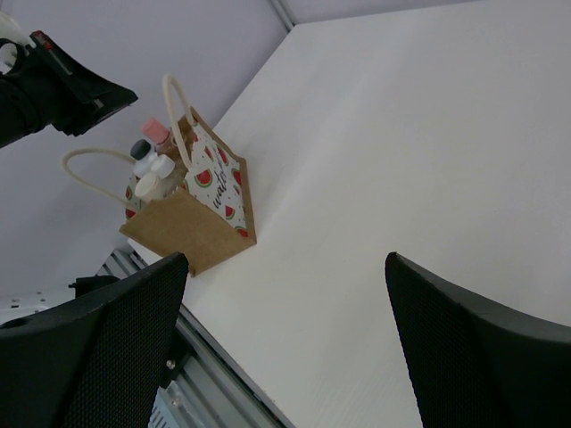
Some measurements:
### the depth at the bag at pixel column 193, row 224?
About 52 centimeters.

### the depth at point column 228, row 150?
About 67 centimeters.

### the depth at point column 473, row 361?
About 8 centimeters.

